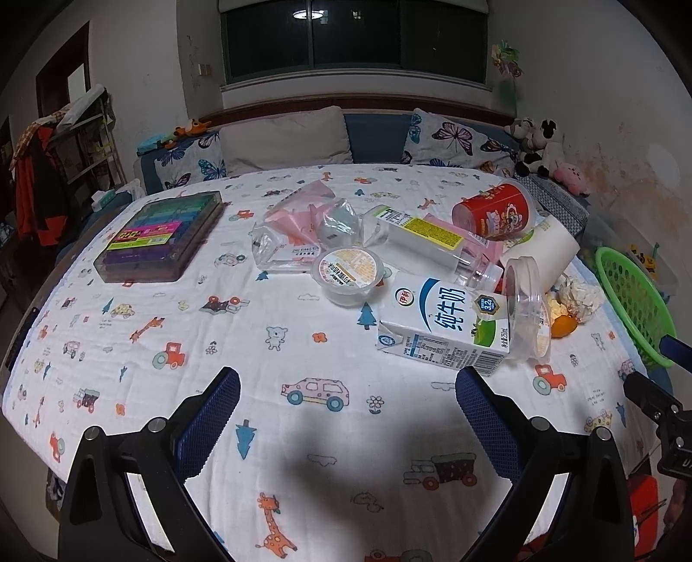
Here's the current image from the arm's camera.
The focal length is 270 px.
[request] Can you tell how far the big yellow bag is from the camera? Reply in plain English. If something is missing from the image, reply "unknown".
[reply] unknown
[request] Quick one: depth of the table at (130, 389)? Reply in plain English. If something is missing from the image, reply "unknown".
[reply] From the lens, the table at (130, 389) is about 191 millimetres away.
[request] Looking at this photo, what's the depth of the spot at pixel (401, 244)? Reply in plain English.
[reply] The camera is separated from the spot at pixel (401, 244) by 293 millimetres.
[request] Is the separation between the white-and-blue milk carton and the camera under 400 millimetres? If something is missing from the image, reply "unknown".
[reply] Yep.
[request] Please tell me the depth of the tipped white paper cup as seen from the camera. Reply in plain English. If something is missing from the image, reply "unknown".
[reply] In camera coordinates, the tipped white paper cup has a depth of 218 millimetres.
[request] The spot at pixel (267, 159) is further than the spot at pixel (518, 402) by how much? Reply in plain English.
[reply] Relative to the camera, the spot at pixel (267, 159) is deeper than the spot at pixel (518, 402) by 855 millimetres.
